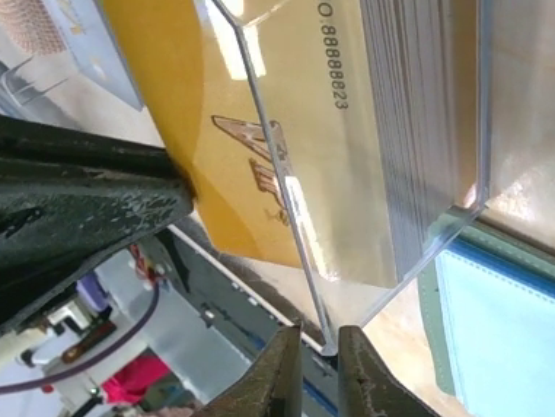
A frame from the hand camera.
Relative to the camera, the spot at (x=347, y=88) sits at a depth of 12.4 centimeters.
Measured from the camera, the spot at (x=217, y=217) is 16.3 centimeters away.
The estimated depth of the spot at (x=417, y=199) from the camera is 15.3 centimeters.
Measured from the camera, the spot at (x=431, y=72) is 13.3 centimeters away.
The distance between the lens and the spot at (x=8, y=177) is 13.7 centimeters.
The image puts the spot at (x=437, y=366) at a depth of 24.7 centimeters.
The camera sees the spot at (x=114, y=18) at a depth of 13.5 centimeters.
